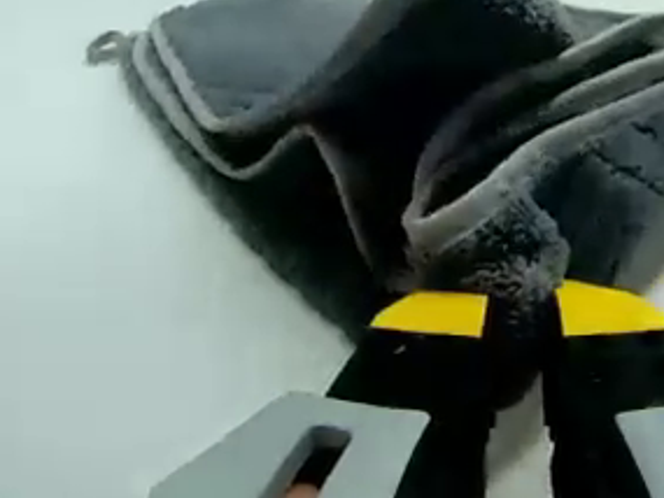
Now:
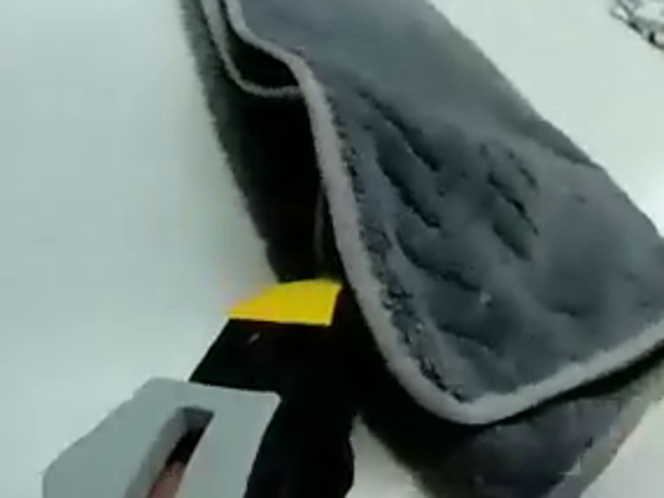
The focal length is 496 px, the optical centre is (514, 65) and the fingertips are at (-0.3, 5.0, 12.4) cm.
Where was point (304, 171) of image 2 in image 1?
[336, 220]
